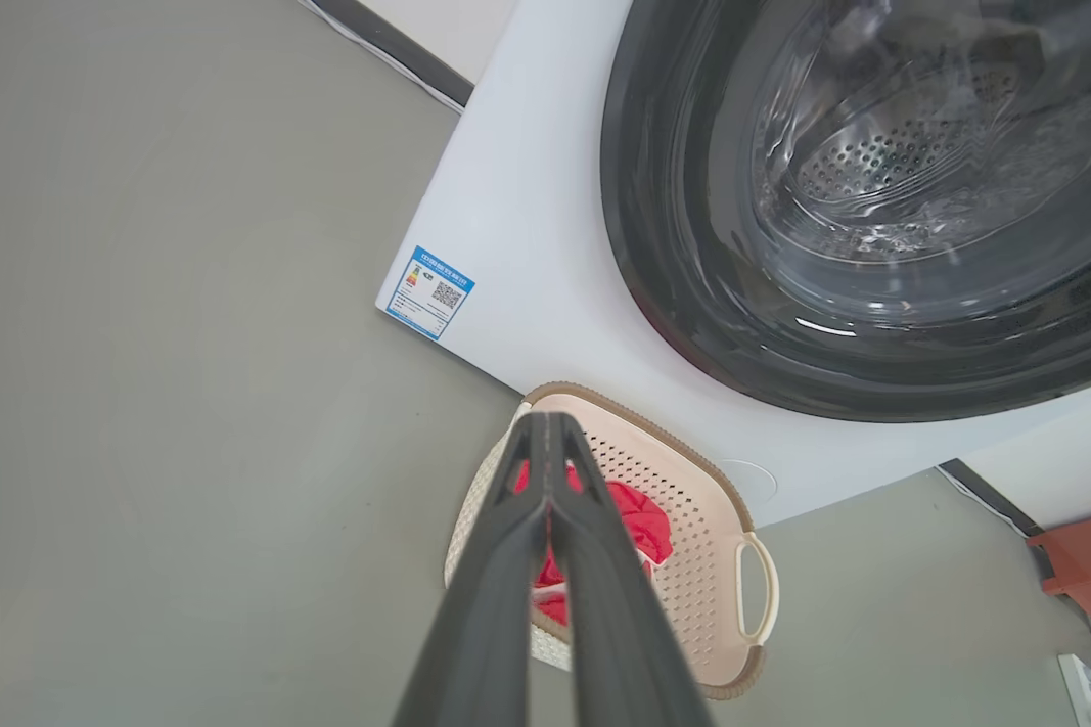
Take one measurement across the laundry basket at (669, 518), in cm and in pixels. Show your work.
True size ≈ 29.6 cm
Endpoints: (580, 386), (763, 656)
Size in the image = sqrt((763 - 580)^2 + (656 - 386)^2) = 326 px
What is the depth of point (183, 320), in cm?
45.5
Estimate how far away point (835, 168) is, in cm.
40.3
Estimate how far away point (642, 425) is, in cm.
50.0
